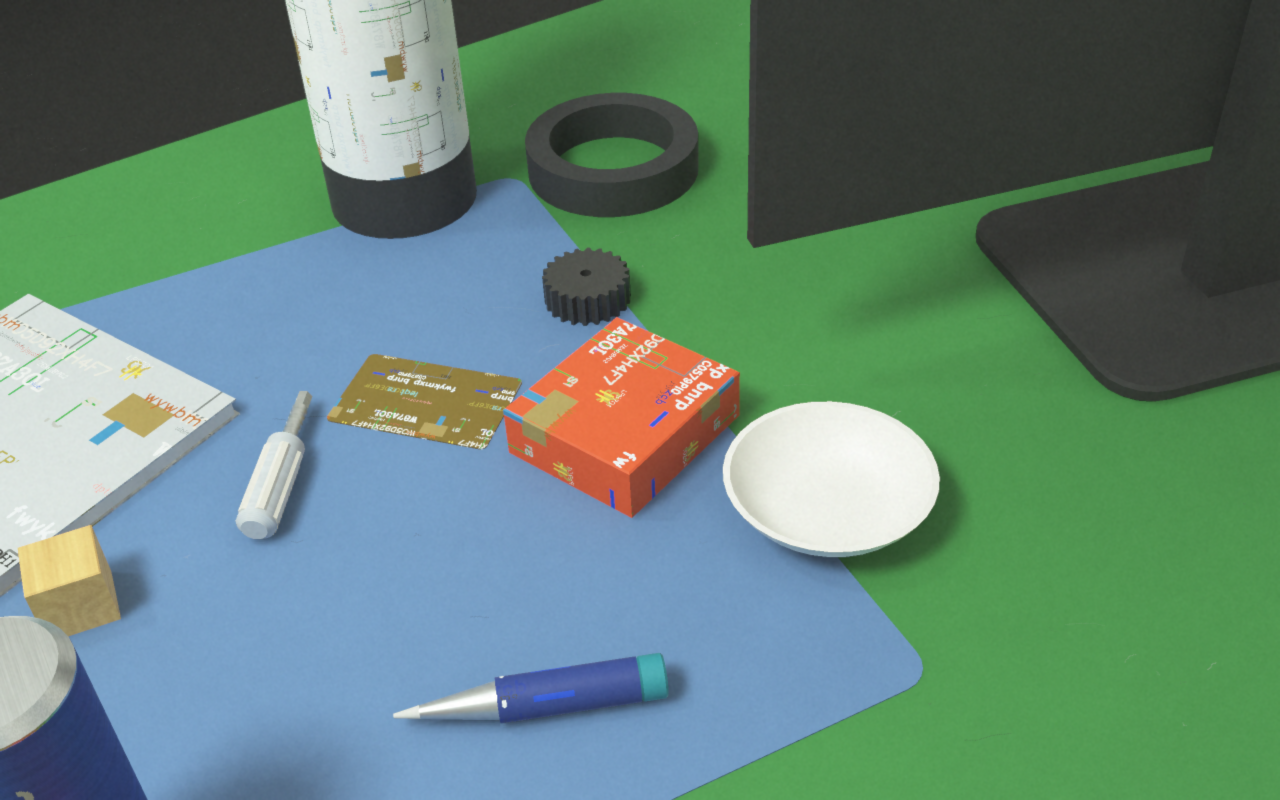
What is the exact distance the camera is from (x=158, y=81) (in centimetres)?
280.0

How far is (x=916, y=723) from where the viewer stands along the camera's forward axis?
55.2cm

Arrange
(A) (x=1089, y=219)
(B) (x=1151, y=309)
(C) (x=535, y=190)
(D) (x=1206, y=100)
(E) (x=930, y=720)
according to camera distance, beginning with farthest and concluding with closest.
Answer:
(C) (x=535, y=190), (A) (x=1089, y=219), (B) (x=1151, y=309), (D) (x=1206, y=100), (E) (x=930, y=720)

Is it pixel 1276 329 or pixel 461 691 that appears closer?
pixel 461 691

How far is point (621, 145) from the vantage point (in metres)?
0.89

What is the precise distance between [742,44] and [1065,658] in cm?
55.2

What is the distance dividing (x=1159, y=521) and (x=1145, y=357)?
0.10m

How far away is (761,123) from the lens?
0.61m

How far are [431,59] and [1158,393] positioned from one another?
41.5 centimetres

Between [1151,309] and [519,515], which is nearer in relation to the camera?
[519,515]

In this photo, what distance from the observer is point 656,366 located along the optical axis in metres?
0.68

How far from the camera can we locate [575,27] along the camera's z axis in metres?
1.01

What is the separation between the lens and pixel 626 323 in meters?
0.70

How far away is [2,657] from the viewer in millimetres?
422

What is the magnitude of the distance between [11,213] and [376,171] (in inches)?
9.67

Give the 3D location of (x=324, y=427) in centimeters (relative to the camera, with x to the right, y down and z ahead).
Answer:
(-15.7, 1.4, 69.6)

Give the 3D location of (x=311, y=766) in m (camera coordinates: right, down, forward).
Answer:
(-0.128, 0.143, 0.547)

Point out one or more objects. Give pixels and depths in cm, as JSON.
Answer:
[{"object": "screwdriver", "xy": [274, 476], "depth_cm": 64.4}, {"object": "card", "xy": [426, 401], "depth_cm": 70.7}]
